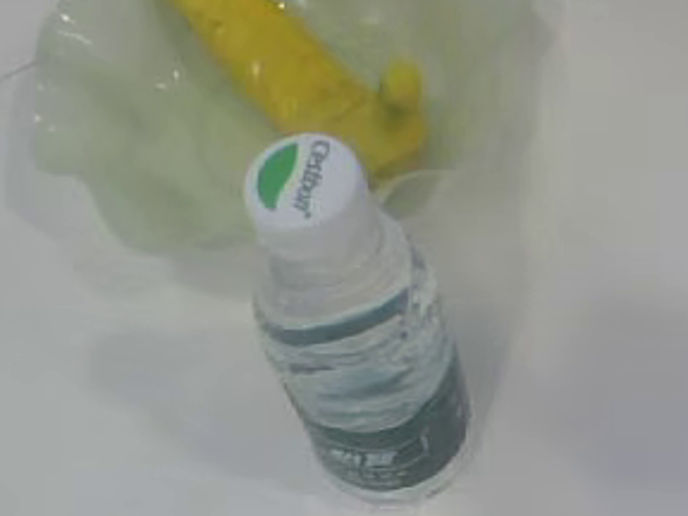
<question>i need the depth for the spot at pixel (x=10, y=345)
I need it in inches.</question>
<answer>20.3 inches</answer>
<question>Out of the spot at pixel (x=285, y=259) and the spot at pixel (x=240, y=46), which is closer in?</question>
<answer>the spot at pixel (x=285, y=259)</answer>
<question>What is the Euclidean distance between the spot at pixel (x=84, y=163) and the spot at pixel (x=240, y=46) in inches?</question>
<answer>3.4 inches</answer>
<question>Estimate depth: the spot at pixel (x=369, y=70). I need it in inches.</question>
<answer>21.7 inches</answer>
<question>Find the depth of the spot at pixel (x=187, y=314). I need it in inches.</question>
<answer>19.9 inches</answer>
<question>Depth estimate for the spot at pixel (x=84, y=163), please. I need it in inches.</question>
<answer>19.8 inches</answer>
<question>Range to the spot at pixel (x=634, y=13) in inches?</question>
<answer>21.6 inches</answer>
